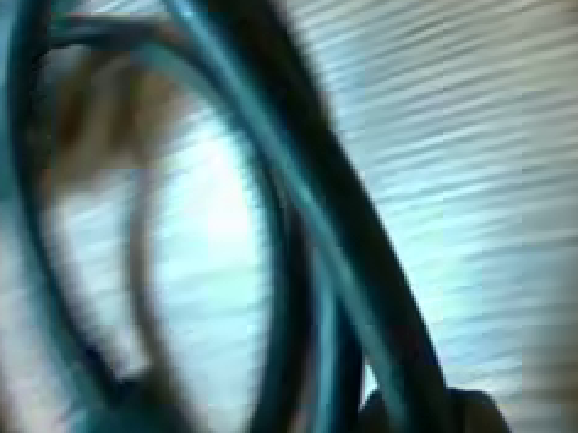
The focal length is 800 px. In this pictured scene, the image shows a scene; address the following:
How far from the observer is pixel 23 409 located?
0.17 metres

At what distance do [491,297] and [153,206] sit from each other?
0.215 feet

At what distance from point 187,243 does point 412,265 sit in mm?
44

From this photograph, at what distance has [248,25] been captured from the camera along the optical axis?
2.95 inches

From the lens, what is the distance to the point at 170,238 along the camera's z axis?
0.474 ft

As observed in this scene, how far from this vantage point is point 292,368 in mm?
123

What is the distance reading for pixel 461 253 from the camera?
110mm

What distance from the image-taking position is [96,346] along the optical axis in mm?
154

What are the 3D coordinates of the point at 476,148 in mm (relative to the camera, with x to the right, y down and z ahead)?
(26, -9, 107)

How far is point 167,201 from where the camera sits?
0.474 feet

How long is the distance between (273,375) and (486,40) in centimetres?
5.9

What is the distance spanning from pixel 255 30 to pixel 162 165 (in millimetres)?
72

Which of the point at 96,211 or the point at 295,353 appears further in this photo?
the point at 96,211

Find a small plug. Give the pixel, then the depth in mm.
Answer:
[126, 431], 140 mm

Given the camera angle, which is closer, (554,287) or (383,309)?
(383,309)

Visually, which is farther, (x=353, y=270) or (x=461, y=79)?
(x=461, y=79)

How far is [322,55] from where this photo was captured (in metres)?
0.12

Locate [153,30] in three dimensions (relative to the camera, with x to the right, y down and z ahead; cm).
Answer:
(-2.2, -3.1, 13.3)
